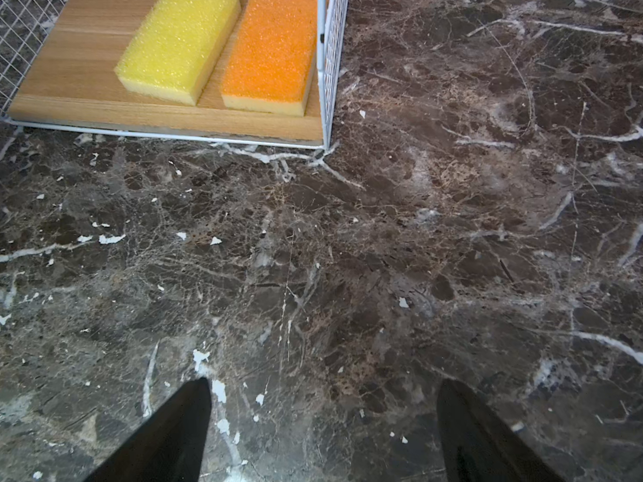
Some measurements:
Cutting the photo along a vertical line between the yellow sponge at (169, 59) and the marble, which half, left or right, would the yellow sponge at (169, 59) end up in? Left
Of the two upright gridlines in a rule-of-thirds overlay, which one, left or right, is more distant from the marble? Left
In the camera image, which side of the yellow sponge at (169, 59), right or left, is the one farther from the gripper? Left
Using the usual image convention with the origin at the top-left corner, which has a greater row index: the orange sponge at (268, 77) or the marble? The marble
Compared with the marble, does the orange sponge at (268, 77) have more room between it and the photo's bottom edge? Yes
